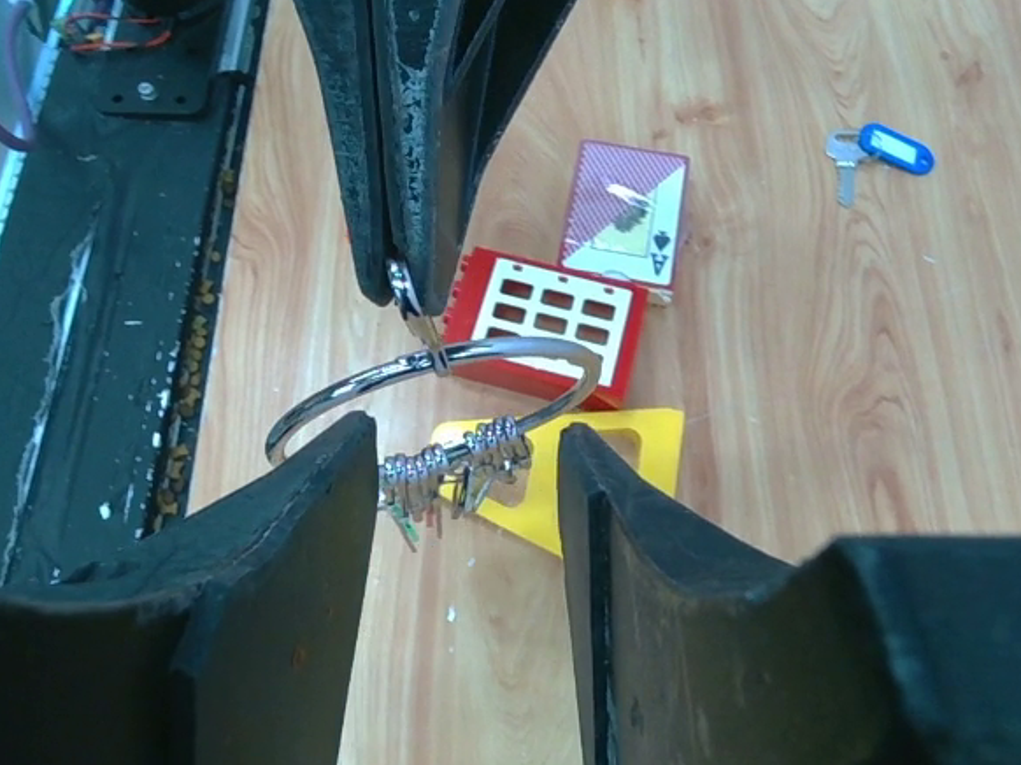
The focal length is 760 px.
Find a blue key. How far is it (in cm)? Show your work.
Pixel: (888, 146)
Opposite edges: (860, 131), (932, 167)
Apparent size = √((932 - 860)² + (167 - 131)²) = 80 px
Actual size ≈ 4.9 cm
Distance = focal length · actual size / apparent size = 760 · 4.9 / 80 = 46.6 cm
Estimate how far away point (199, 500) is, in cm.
38.6
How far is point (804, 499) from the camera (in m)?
0.39
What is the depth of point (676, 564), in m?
0.07
